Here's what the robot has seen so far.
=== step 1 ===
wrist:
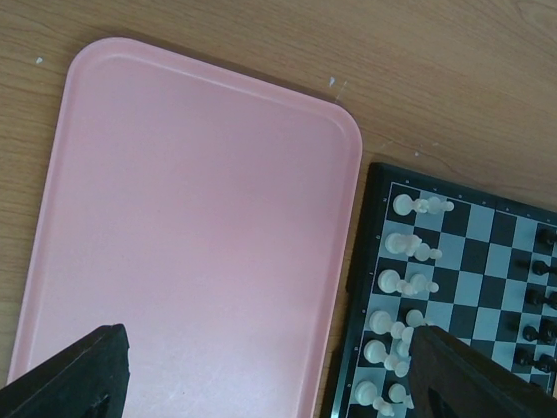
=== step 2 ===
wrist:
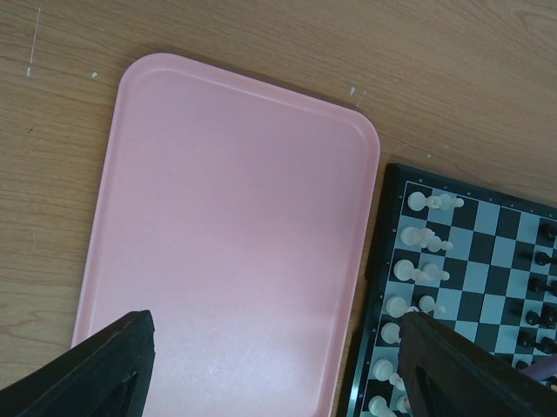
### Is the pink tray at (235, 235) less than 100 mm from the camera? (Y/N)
N

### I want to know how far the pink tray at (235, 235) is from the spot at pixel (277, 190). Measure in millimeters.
roughly 52 mm

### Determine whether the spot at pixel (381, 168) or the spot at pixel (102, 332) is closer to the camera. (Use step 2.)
the spot at pixel (102, 332)

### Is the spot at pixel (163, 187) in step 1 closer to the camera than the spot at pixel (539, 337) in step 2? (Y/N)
Y

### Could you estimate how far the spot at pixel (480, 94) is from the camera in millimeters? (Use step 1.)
roughly 391 mm

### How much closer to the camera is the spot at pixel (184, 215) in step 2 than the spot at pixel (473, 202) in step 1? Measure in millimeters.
105 mm

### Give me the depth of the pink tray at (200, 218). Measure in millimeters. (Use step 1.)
roughly 284 mm

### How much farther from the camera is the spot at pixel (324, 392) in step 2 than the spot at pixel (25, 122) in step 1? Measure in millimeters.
79 mm

